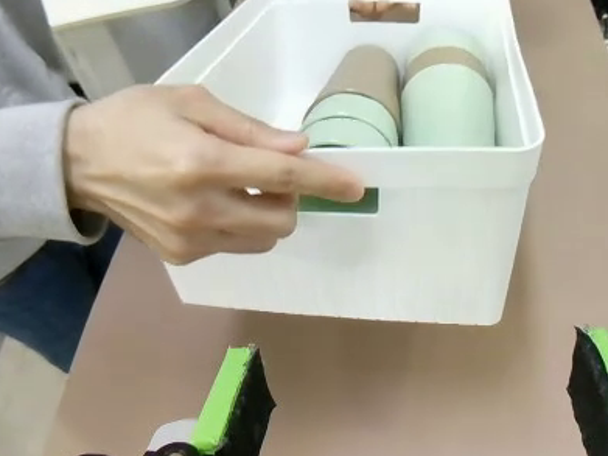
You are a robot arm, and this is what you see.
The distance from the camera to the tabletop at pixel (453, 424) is 17 inches.
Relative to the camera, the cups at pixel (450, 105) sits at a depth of 17 inches.
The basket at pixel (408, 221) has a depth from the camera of 13 inches.
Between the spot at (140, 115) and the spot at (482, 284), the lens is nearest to the spot at (140, 115).
